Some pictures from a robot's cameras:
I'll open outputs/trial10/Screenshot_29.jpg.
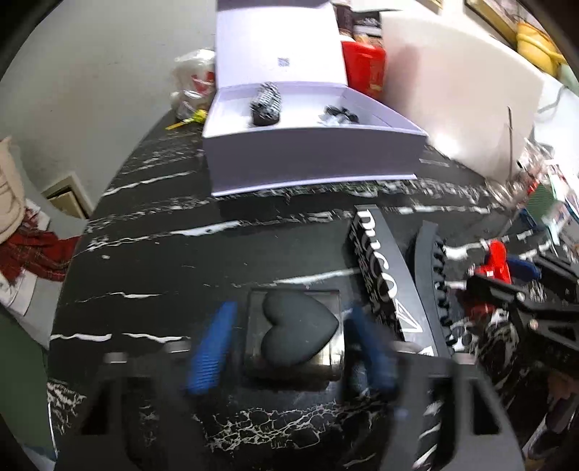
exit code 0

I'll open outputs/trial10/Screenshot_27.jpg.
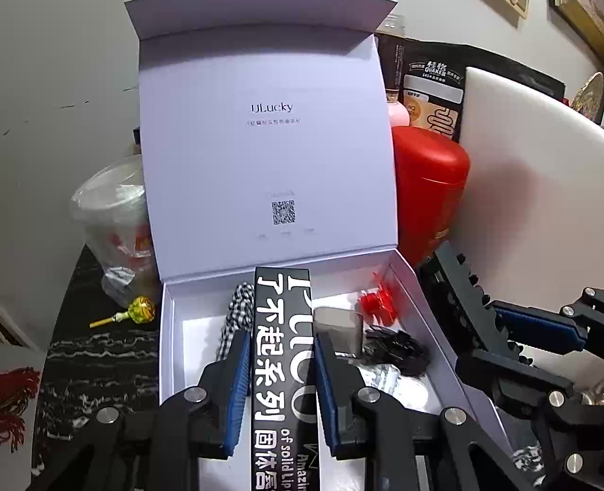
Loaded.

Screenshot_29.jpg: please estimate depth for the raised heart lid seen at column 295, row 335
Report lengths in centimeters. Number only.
9.0
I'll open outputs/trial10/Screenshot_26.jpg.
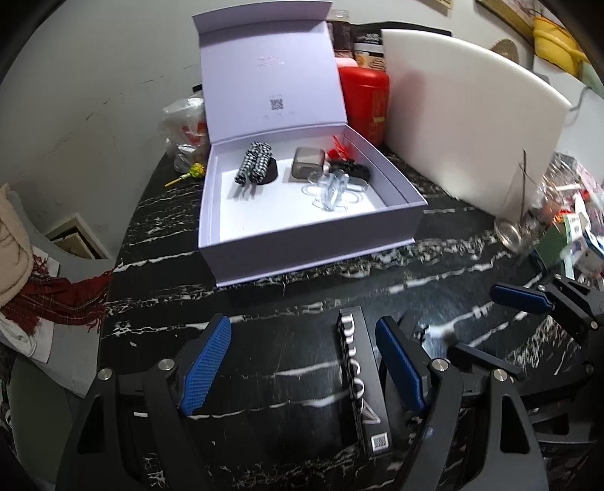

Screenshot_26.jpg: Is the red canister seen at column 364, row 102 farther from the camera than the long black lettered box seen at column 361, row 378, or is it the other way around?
red canister
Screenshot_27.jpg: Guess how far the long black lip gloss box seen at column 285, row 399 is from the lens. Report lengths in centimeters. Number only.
9.9
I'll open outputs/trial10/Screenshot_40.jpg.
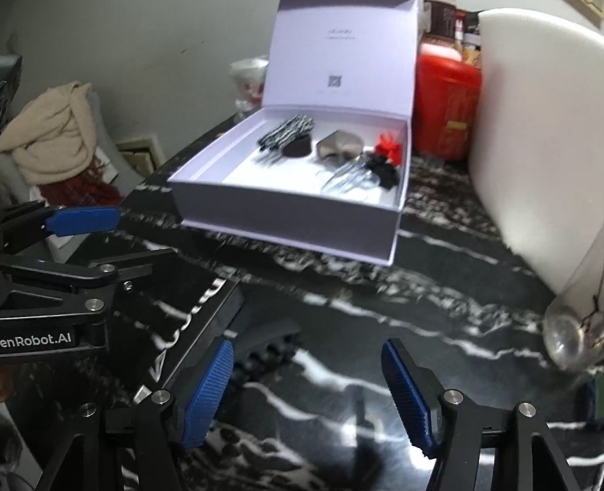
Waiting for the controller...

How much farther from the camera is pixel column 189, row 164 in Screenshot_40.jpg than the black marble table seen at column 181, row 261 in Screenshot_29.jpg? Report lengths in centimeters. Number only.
12.5
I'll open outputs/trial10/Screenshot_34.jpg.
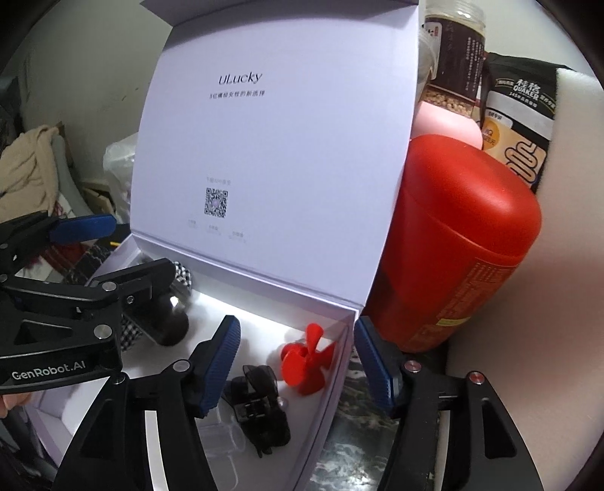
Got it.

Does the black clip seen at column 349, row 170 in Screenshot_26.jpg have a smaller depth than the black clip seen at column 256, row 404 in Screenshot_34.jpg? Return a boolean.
False
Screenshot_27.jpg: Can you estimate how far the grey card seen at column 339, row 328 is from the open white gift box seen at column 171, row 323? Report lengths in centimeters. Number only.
14.1
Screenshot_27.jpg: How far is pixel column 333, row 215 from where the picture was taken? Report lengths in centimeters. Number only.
25.7
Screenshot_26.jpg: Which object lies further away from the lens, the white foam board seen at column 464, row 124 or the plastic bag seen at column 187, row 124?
plastic bag
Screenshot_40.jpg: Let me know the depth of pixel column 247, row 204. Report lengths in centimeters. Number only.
23.5
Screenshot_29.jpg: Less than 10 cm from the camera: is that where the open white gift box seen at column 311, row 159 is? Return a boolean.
False
